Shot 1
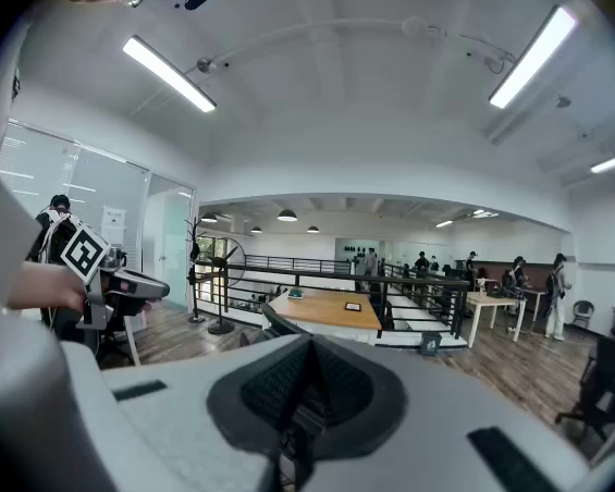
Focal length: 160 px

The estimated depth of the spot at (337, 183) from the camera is 2.27 meters.
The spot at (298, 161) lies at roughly 2.42 meters from the camera.
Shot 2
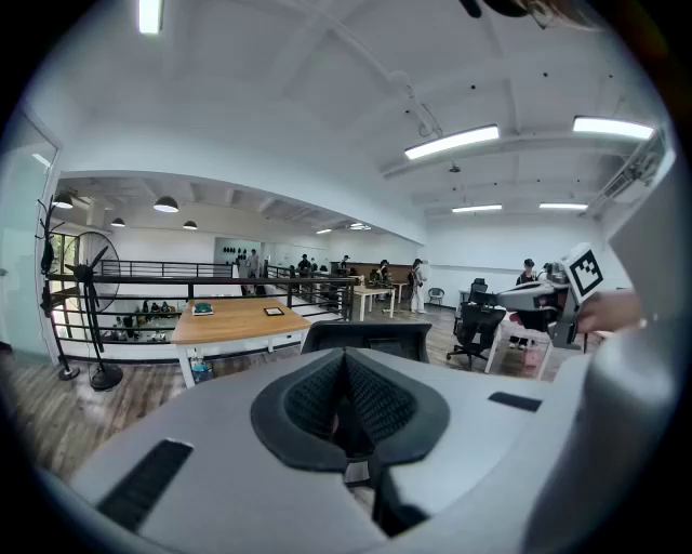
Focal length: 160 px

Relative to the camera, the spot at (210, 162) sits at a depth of 1.33 meters.
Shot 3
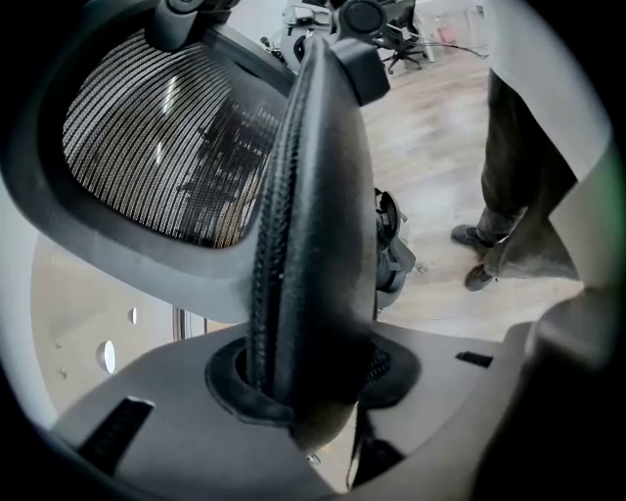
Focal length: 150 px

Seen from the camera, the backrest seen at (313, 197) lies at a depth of 0.11 meters.
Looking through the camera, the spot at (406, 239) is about 0.89 meters away.
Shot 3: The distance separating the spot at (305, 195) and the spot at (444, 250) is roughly 1.01 meters.
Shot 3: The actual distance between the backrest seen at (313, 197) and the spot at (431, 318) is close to 1.03 meters.
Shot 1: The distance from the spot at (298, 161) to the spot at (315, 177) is 0.40 meters.
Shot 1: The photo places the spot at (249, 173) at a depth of 2.61 meters.
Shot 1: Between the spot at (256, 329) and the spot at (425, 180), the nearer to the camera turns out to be the spot at (425, 180).
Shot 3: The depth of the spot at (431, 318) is 0.69 meters.
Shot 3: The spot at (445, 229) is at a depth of 0.72 meters.
